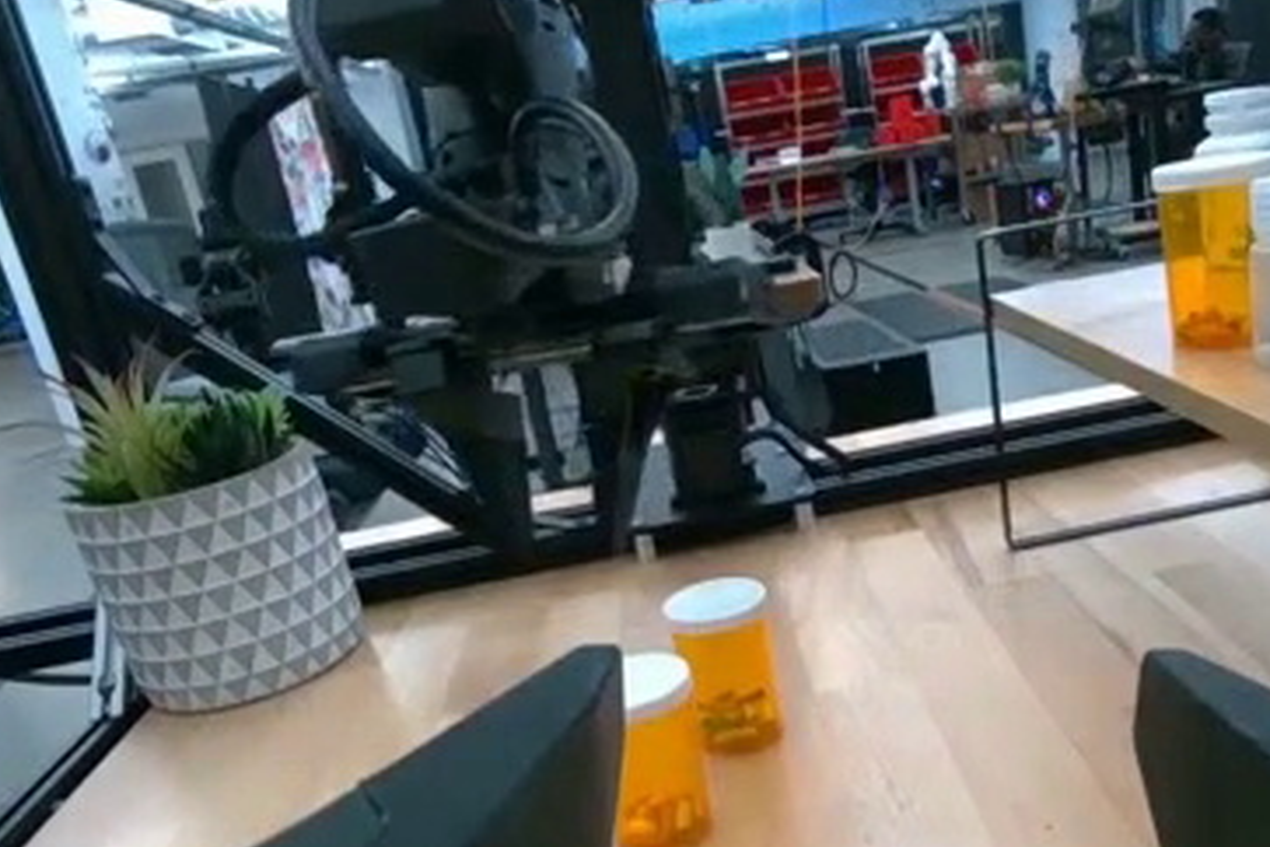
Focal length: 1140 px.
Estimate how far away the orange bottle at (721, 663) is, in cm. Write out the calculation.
Real size: about 7.4 cm
Opposite edges: (711, 583), (733, 750)
Apparent size = sqrt((733 - 711)^2 + (750 - 583)^2) = 168 px
Depth = focal length * real size / apparent size = 1140 * 7.4 / 168 = 50.2 cm
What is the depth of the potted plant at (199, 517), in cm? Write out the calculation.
Real size: about 19.0 cm
Opposite edges: (145, 368), (264, 694)
Apparent size = sqrt((264 - 145)^2 + (694 - 368)^2) = 347 px
Depth = focal length * real size / apparent size = 1140 * 19.0 / 347 = 62.4 cm
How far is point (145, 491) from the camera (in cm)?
60.6
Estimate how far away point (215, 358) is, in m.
0.66
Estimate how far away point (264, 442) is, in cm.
63.9
